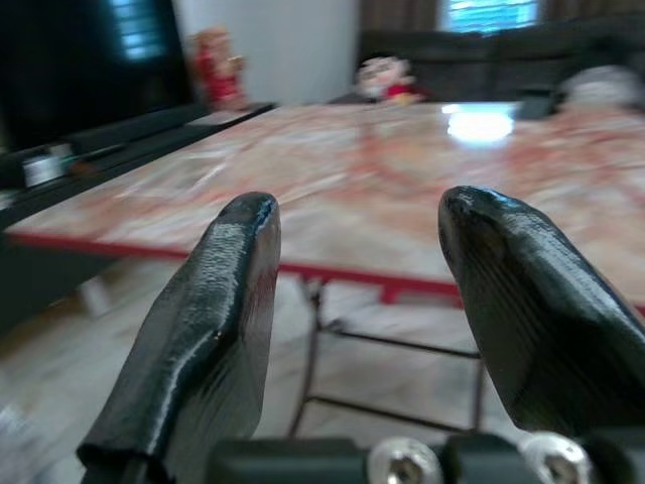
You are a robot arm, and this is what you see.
What depth would a depth sensor at the camera report for the spot at [310, 300]? Reply in plain English. -> I'd estimate 0.939 m.
Estimate depth: the spot at [543, 176]. Reply in plain English. -> 0.530 m.
depth of the spot at [484, 125]
Reply in plain English. -> 0.834 m from the camera.
How far away does the spot at [181, 238] sit from the point where this was shot? Reply in plain English. -> Somewhere near 0.438 m.
What's the range from the camera to the spot at [346, 171]? Reply in plain English. -> Depth: 0.600 m.
distance camera the spot at [69, 232]
Reply in plain English. -> Roughly 0.478 m.
More than 1 m between the camera and the spot at [170, 202]? Write 1 for yes and 0 for no. -> 0
